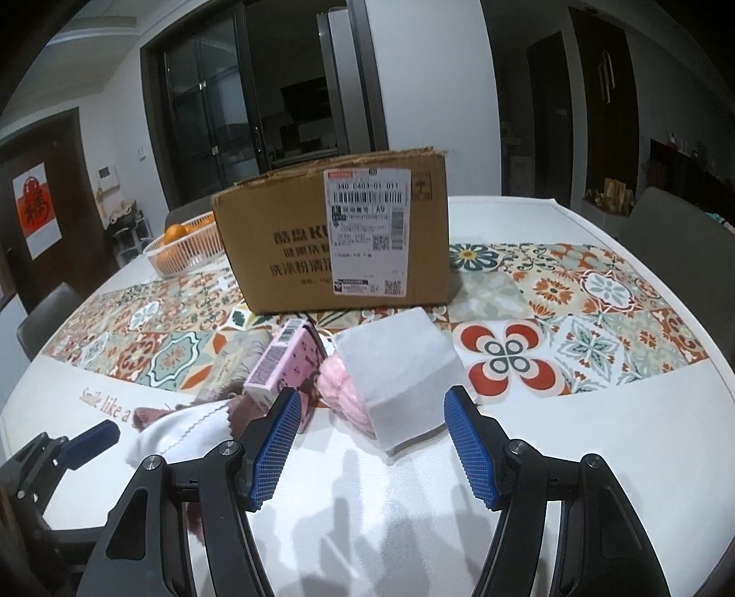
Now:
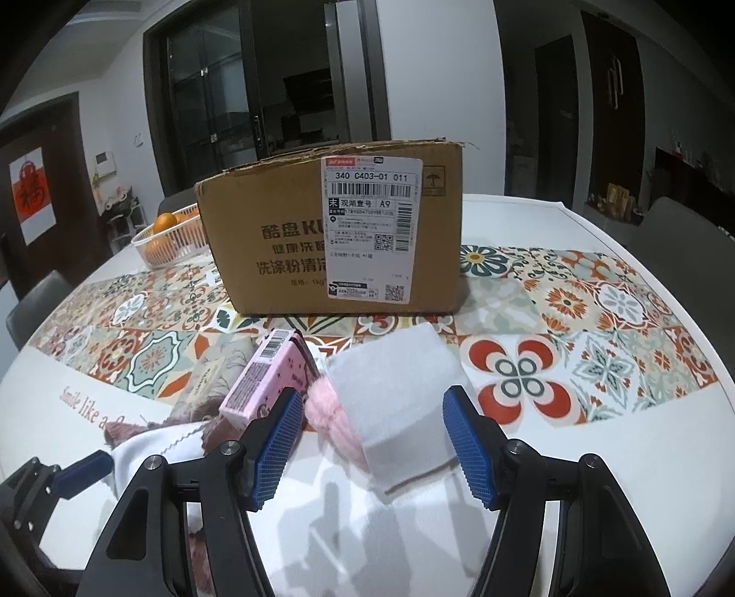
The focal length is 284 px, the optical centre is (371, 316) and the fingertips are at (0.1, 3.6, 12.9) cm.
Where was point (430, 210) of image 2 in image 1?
[419, 213]
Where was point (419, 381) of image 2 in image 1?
[414, 353]
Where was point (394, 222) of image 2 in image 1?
[389, 225]
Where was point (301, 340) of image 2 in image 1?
[312, 327]
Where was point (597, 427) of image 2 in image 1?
[581, 398]
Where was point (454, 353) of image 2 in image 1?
[447, 336]
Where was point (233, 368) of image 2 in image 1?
[252, 355]
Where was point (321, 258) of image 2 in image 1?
[327, 259]
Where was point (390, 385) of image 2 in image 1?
[389, 356]
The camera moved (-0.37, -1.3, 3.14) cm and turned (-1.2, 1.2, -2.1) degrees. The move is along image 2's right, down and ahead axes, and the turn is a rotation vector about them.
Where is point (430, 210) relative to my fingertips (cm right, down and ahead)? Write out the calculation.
Same point in image 1: (419, 213)
Lens distortion: small
Corrected for the turn = (419, 213) rotated by (1.2, -1.2, 2.1) degrees = (417, 208)
Disparity in x = 417 - 430 = -13 px
Pixels from centre = 417 - 371 = 46 px
Depth = (focal length × move right - pixels from centre × move ahead) / disparity = (284 × (-0.37) - 46 × 3.14) / (-13) = (-105.08 - 144.44) / (-13) = -249.52 / (-13) = 19.2 cm
Right of the camera ≈ 4.3 cm
Down from the camera ≈ -7.7 cm
From the fingertips = (right, down, depth) - fingertips = (4.3, -7.7, 19.2) - (0.1, 3.6, 12.9) = (4.2, -11.3, 6.3) cm
Between the fingers? no
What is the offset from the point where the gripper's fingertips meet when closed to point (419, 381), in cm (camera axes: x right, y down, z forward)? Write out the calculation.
Same point in image 1: (414, 353)
Lens distortion: small
Corrected for the turn = (414, 353) rotated by (1.2, -1.2, 2.1) degrees = (407, 348)
Disparity in y = 348 - 381 = -33 px
Pixels from centre = 348 - 316 = 32 px
Depth = (focal length × move down - pixels from centre × move ahead) / disparity = (284 × (-1.3) - 32 × 3.14) / (-33) = (-369.2 - 100.48) / (-33) = -469.68 / (-33) = 14.2 cm
Right of the camera = (x - centre x) × depth / focal length = (419 - 371) × 14.2 / 284 = 2.4 cm
Down from the camera = (y - centre y) × depth / focal length = (381 - 316) × 14.2 / 284 = 3.2 cm
From the fingertips = (right, down, depth) - fingertips = (2.4, 3.2, 14.2) - (0.1, 3.6, 12.9) = (2.3, -0.4, 1.3) cm
Between the fingers? maybe
